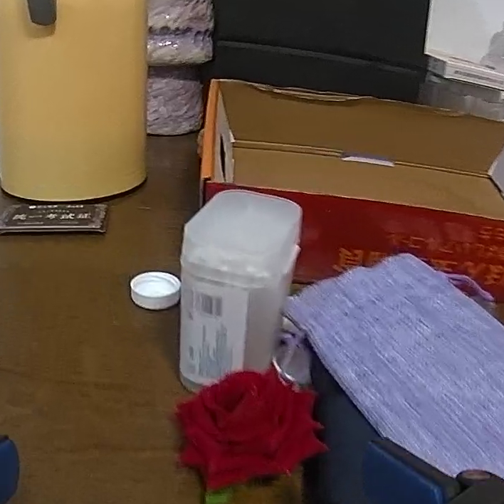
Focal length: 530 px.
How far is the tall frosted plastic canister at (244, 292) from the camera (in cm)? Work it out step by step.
Real size ≈ 4.8 cm
Endpoints: (181, 286), (288, 297)
Size in the image = √((288 - 181)² + (297 - 286)²) = 108 px
Distance = focal length · real size / size in the image = 530 · 4.8 / 108 = 23.6 cm
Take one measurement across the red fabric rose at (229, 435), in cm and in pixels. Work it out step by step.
Real size ≈ 6.2 cm
Endpoints: (178, 457), (314, 401)
Size in the image = √((314 - 178)² + (457 - 401)²) = 147 px
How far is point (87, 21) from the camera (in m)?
0.36
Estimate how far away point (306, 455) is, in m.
0.20
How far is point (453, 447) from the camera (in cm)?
17.8
